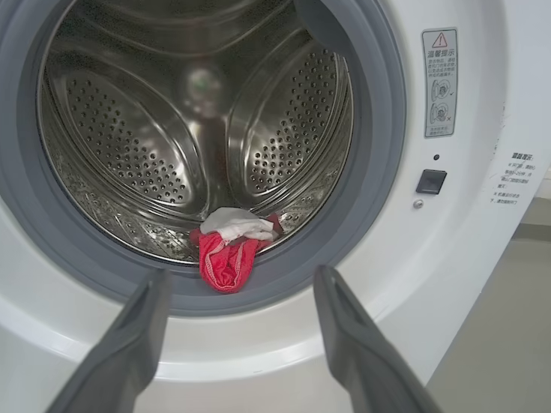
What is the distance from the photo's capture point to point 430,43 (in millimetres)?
299

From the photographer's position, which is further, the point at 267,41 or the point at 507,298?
the point at 507,298

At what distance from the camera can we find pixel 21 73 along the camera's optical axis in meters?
0.257

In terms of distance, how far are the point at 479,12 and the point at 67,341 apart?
0.469m

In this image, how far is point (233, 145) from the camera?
0.667 meters

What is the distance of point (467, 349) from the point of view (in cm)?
85.3

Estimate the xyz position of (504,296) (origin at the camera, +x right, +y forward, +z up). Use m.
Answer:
(0.677, 1.103, -0.270)

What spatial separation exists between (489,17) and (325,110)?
1.257 ft

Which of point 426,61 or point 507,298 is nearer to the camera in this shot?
point 426,61

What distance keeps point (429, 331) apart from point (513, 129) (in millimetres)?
228

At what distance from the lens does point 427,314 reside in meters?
0.403

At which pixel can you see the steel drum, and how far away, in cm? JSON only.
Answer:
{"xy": [181, 115], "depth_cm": 65.1}

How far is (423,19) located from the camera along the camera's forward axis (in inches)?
11.46

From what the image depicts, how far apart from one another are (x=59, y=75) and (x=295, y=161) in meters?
0.427

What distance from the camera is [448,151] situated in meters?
0.343

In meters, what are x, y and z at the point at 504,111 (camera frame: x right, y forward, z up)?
(0.183, 0.314, 0.075)

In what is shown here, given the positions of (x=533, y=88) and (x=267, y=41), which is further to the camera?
(x=267, y=41)

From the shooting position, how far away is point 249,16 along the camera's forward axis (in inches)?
22.40
